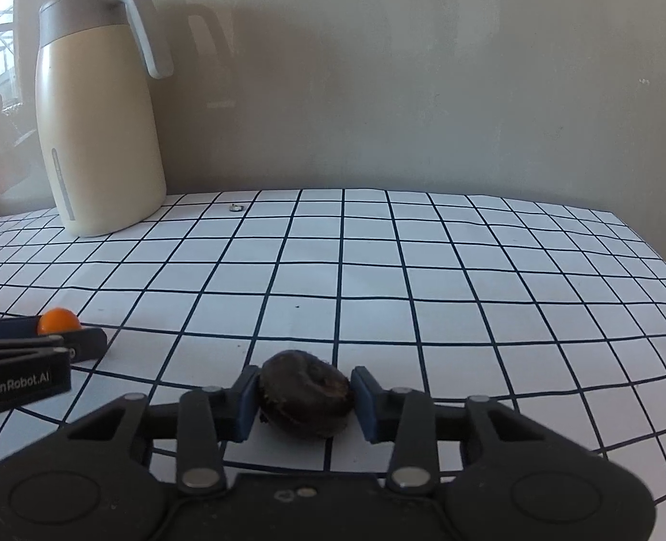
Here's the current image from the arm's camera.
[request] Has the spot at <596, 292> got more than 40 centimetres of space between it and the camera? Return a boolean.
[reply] False
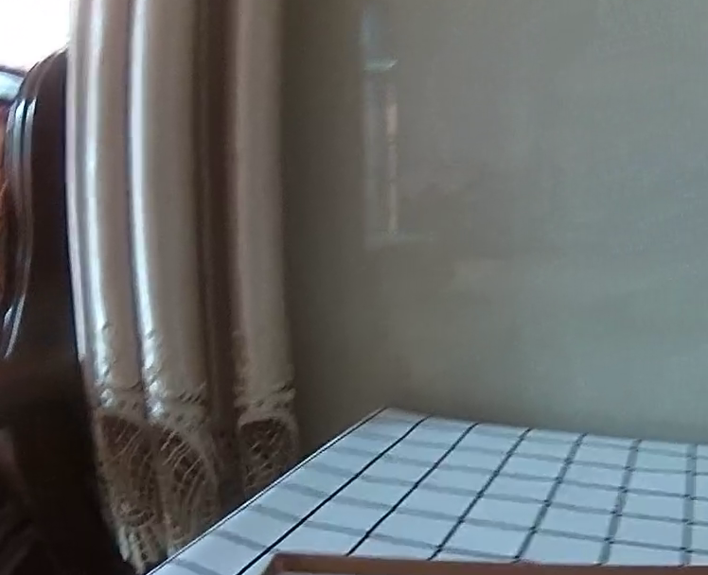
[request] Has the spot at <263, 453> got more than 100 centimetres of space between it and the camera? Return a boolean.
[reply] False
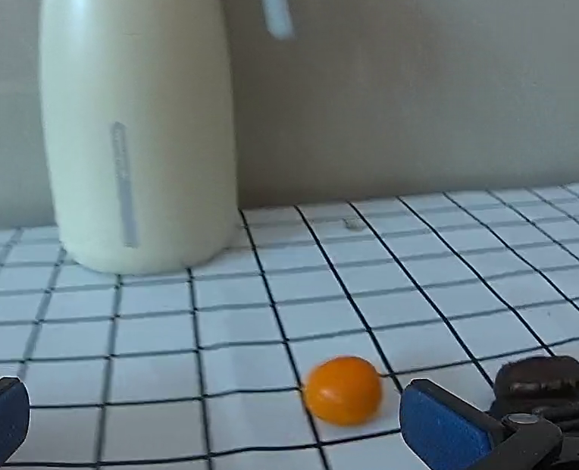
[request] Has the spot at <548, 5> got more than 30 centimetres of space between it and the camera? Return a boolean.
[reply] True
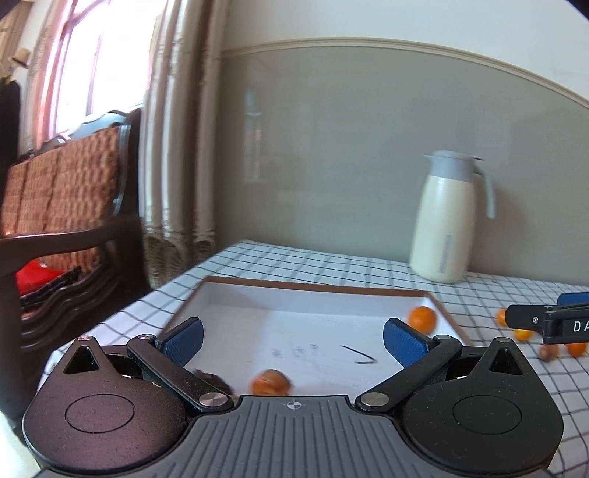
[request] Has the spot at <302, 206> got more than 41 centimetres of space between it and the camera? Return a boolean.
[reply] True
